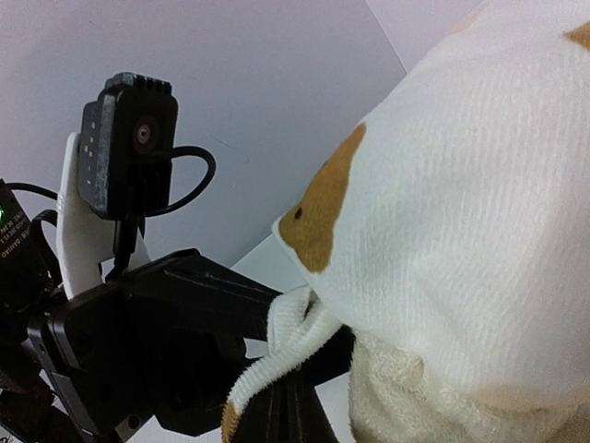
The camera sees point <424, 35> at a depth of 45 cm.
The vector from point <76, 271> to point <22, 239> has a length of 6 cm.
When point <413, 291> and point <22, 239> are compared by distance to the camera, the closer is point <413, 291>.
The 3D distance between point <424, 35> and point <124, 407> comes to 61 cm.
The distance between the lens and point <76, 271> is 11 cm.
